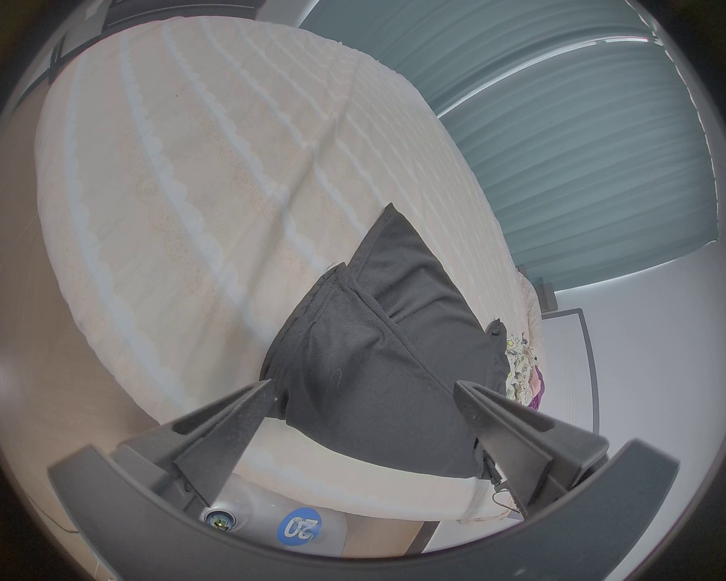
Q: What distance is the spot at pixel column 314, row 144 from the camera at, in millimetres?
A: 191
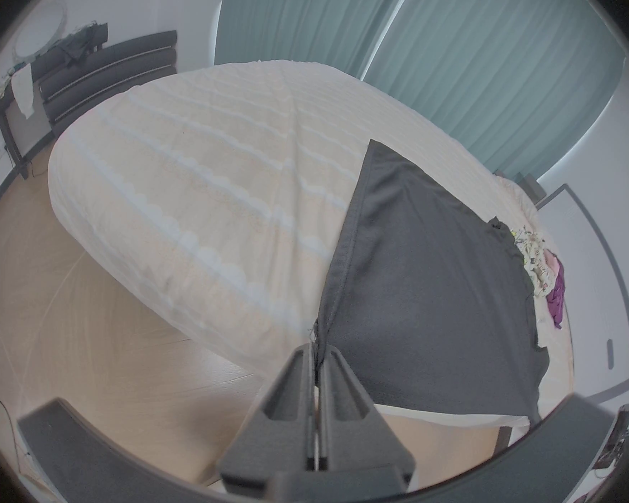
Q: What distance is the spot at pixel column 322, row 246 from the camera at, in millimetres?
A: 195
